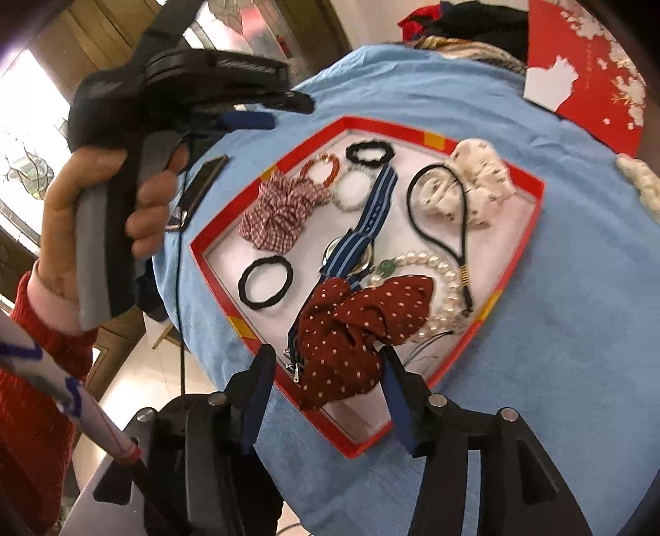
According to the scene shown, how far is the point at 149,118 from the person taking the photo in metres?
0.080

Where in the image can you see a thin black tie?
(436, 205)

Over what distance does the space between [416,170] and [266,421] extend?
0.261 m

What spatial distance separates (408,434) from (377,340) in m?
0.055

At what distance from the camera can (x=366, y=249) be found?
186mm

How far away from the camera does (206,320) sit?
23.5 cm

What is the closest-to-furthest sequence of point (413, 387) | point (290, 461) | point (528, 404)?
point (413, 387), point (528, 404), point (290, 461)

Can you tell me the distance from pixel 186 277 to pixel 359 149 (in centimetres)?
26.0

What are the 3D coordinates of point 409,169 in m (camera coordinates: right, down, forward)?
(0.083, -0.114, 0.225)

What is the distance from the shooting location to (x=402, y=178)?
0.222 m

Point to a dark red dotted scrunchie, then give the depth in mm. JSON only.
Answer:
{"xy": [354, 330], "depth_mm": 118}

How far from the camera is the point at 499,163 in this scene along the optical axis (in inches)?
6.01

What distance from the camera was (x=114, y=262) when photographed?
0.097 m

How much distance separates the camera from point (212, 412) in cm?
6.8

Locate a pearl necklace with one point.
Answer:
[448,277]

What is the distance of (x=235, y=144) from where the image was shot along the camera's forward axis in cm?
41.3

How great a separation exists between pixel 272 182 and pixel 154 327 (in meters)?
0.622

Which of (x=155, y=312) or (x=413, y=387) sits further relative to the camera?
(x=155, y=312)

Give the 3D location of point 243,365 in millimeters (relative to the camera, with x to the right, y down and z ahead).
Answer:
(-68, 68, 194)

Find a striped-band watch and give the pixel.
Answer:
[351, 252]

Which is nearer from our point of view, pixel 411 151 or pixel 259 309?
pixel 259 309
